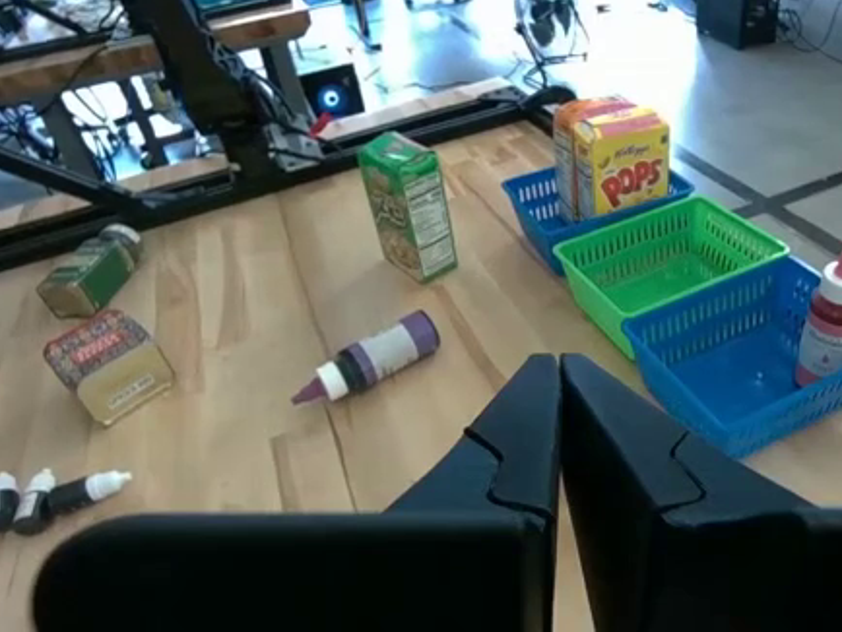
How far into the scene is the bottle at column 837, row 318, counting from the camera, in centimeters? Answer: 39.1 cm
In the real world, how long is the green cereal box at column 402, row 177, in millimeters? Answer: 137 mm
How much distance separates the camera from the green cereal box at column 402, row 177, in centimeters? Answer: 52.8 cm
